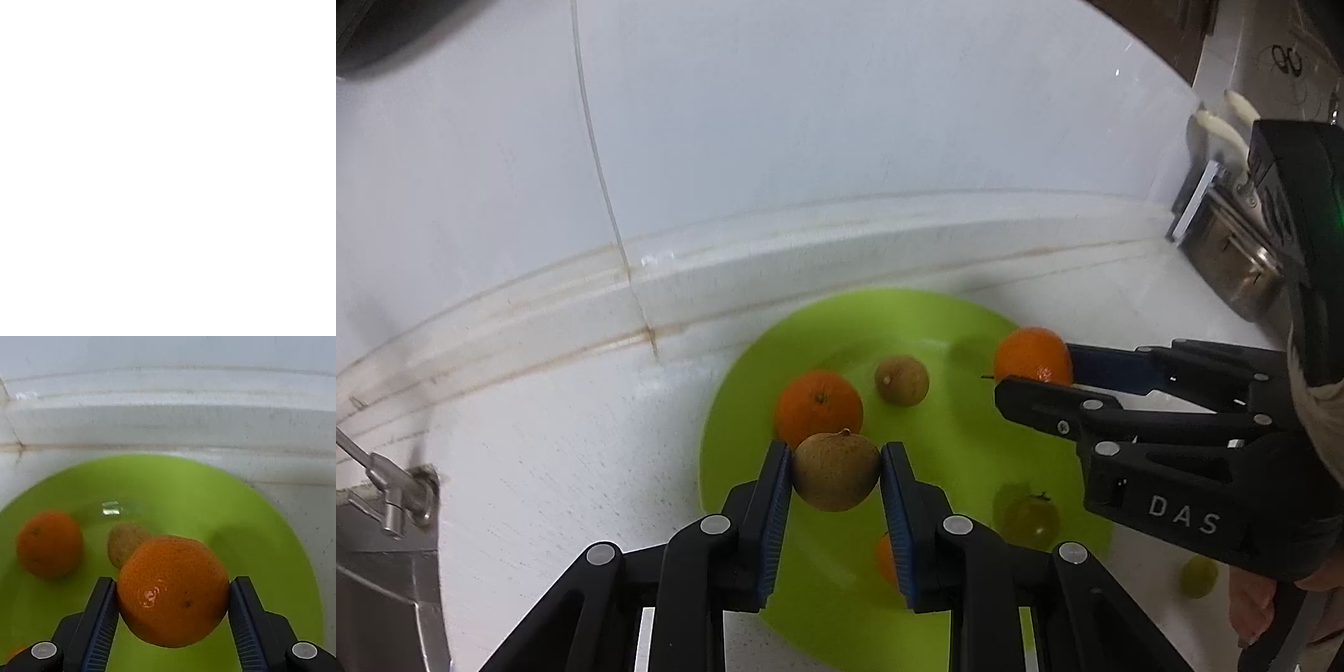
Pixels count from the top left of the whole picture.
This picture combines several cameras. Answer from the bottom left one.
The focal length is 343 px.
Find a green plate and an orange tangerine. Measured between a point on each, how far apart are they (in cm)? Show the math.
Green plate: at (258, 512), depth ≈ 19.5 cm
Orange tangerine: at (172, 589), depth ≈ 10.5 cm
Gap in the image plane ≈ 5.3 cm
Depth gap = 19.5 − 10.5 = 9.0 cm
Total distance = √(gap in the image plane² + depth gap²) = √(5.3² + 9.0²) = 10.4 cm
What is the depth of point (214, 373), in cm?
21.8
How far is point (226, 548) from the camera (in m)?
0.194
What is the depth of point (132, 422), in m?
0.247
